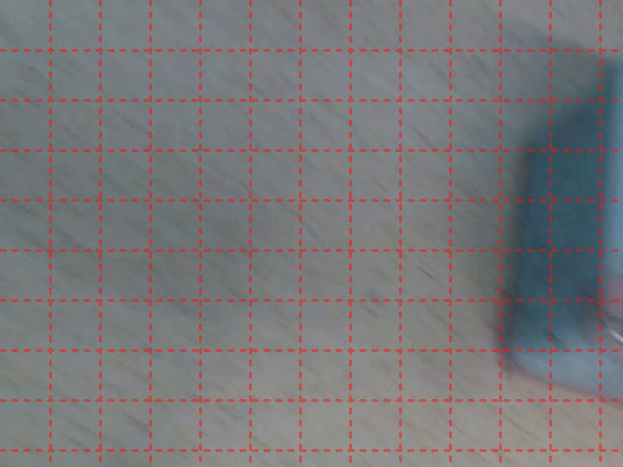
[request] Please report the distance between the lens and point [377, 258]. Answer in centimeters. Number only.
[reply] 28.3
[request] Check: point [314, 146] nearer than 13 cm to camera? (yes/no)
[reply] no
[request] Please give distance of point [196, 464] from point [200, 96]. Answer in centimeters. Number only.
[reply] 15.4
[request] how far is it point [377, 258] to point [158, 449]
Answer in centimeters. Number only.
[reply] 11.9
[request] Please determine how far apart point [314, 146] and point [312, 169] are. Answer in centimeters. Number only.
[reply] 1.2
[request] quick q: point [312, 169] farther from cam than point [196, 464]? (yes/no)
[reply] yes
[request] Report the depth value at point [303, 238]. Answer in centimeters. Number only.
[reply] 27.8
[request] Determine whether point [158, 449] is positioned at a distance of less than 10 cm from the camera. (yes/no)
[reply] no
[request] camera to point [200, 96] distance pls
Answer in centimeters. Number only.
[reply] 29.0
